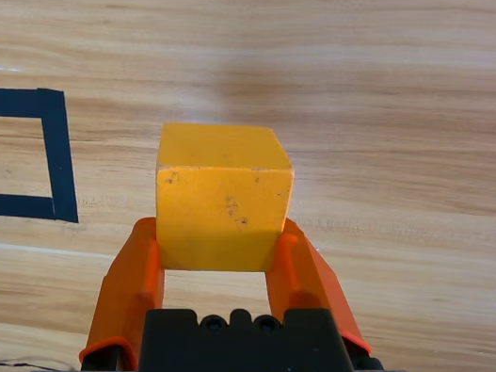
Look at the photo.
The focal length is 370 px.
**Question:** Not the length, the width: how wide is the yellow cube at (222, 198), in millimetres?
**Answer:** 43 millimetres.

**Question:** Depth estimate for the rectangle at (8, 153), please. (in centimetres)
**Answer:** 28.0 centimetres.

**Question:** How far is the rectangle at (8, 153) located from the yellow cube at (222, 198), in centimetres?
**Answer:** 22.4 centimetres.

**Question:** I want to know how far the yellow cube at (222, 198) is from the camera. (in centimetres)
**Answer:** 12.0 centimetres.

